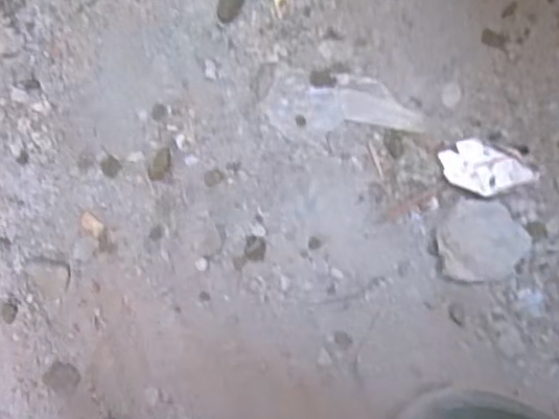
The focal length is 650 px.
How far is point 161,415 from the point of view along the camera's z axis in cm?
49.0

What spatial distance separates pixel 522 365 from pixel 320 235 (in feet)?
0.530

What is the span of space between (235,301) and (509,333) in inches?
7.37

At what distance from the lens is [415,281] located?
495mm

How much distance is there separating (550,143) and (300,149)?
0.166 m

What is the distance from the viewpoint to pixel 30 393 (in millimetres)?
482

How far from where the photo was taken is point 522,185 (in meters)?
0.491

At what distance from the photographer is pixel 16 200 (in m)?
0.470

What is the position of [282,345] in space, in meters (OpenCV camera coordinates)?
(0.000, 0.102, 0.494)

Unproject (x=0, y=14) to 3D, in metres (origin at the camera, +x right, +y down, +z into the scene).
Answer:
(-0.209, -0.149, 0.460)

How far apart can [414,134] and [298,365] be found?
185 millimetres

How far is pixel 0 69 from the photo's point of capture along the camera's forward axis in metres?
0.460

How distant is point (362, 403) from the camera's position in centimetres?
49.5

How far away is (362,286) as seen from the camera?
1.614ft

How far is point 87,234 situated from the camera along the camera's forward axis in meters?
0.475

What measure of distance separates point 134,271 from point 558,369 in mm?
301

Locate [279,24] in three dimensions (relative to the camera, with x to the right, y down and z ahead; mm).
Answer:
(-3, -132, 481)

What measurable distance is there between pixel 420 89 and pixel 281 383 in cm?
23.4
